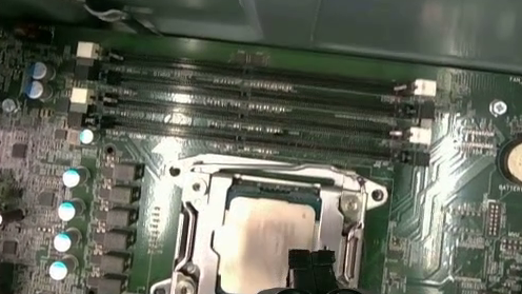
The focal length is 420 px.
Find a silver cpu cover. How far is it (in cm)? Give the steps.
Pixel: (249, 211)
Edges: (179, 231), (361, 249)
Size in pixels = sqrt((361 - 179)^2 + (249 - 231)^2) = 183 px
Real size ≈ 8.1 cm
Depth = focal length * real size / size in pixels = 420 * 8.1 / 183 = 18.6 cm
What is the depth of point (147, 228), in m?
0.192
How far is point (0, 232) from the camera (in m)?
0.192
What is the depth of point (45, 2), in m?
0.170
